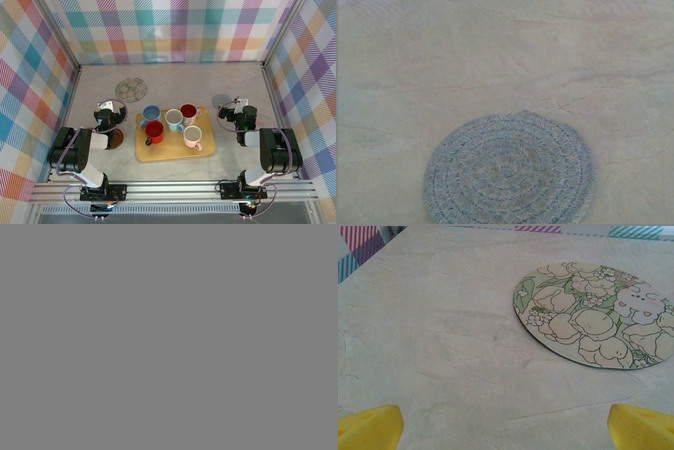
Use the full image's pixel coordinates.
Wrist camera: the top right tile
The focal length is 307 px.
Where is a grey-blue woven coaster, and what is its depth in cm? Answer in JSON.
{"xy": [508, 183], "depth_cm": 19.1}
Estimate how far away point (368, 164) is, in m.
0.218
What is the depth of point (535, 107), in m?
0.232
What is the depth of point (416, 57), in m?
0.299
